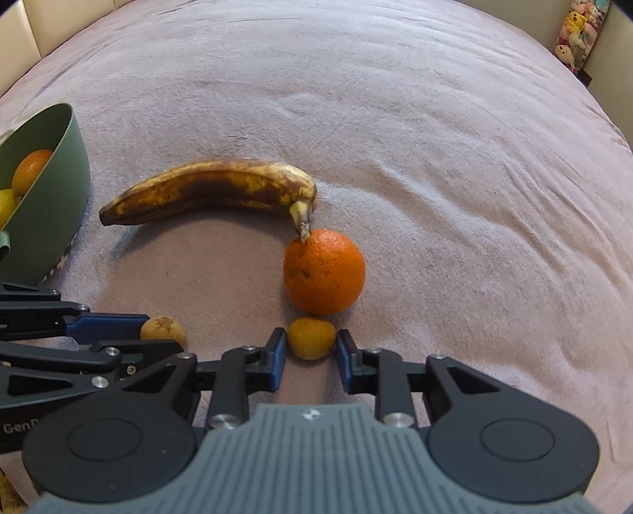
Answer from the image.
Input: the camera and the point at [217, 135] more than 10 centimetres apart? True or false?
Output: true
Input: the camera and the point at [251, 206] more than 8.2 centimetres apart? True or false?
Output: true
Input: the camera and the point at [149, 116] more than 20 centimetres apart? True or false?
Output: true
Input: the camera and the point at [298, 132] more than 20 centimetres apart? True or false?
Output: true
